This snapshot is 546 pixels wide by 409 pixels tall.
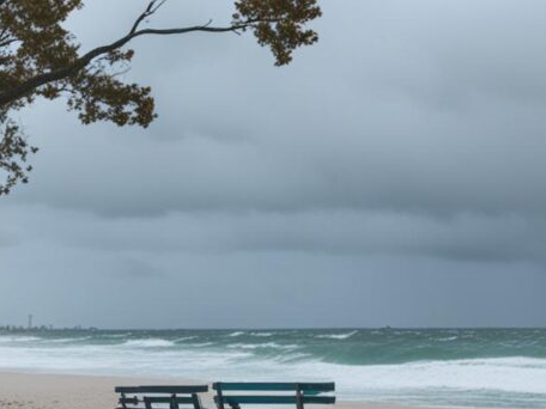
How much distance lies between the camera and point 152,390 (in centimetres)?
1665

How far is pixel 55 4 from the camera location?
1646 centimetres

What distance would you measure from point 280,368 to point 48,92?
39.5 meters

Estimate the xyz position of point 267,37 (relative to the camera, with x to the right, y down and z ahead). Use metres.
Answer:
(-0.06, -2.38, 13.92)

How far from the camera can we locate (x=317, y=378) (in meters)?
41.9

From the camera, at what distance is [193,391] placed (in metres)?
16.0

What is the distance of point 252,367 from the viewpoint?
5244cm

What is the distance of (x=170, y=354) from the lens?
72.5 meters

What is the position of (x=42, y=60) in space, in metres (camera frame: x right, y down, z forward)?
(-4.01, -2.53, 17.74)

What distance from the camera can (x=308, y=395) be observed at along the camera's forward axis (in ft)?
49.3

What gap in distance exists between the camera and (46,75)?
14.0m

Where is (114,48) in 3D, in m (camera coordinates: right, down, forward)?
(-2.23, -2.22, 14.24)

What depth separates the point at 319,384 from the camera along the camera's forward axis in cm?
1499

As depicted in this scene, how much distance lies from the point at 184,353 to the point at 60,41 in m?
59.5
